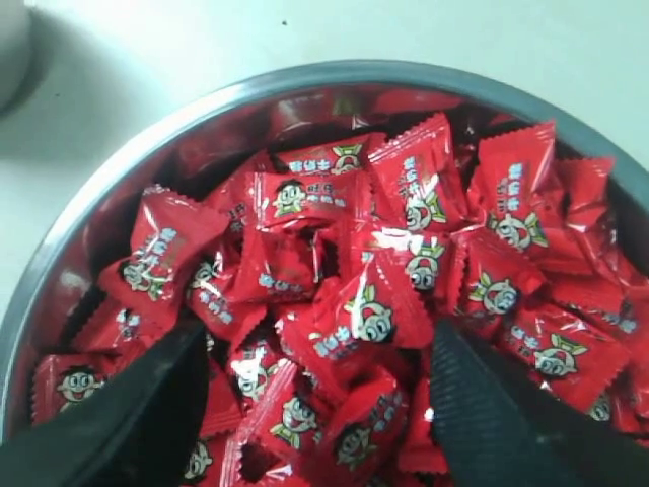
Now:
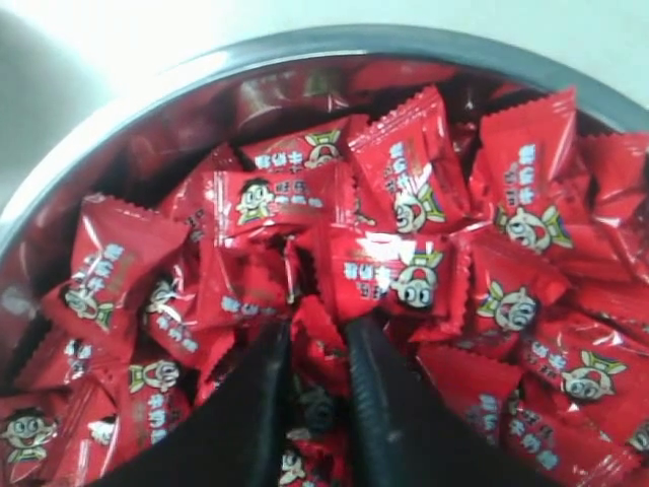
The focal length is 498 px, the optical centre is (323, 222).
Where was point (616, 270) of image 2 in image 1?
[581, 267]
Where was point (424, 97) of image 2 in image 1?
[434, 122]
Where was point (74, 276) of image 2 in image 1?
[134, 253]
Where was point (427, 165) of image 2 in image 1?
[434, 176]
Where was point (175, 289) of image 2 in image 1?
[216, 270]
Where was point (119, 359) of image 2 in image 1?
[162, 328]
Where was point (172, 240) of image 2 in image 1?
[216, 228]
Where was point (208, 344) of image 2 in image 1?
[241, 316]
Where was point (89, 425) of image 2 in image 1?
hidden
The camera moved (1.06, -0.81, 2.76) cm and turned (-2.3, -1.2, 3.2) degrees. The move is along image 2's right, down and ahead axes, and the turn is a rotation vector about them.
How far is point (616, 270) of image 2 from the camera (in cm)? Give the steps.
Same point in image 1: (581, 267)
Lens distortion: small
Corrected for the turn = (581, 267) rotated by (2.3, 1.2, -3.2) degrees = (595, 232)
Parallax in y = 232 − 270 = -38 px
Pixels from centre = 232 − 222 = 10 px
Depth = (focal length × move down − pixels from centre × move ahead) ÷ parallax = (498 × (-0.81) − 10 × 2.76) ÷ (-38) = (-403.38 − 27.6) ÷ (-38) = -430.98 ÷ (-38) = 11.3 cm
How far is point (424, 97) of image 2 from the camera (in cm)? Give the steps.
Same point in image 1: (434, 122)
Lens distortion: small
Corrected for the turn = (434, 122) rotated by (2.3, 1.2, -3.2) degrees = (440, 94)
Parallax in x = 440 − 424 = 16 px
Pixels from centre = 440 − 323 = 117 px
Depth = (focal length × move right − pixels from centre × move ahead) ÷ parallax = (498 × 1.06 − 117 × 2.76) ÷ 16 = (527.88 − 322.92) ÷ 16 = 204.96 ÷ 16 = 12.8 cm
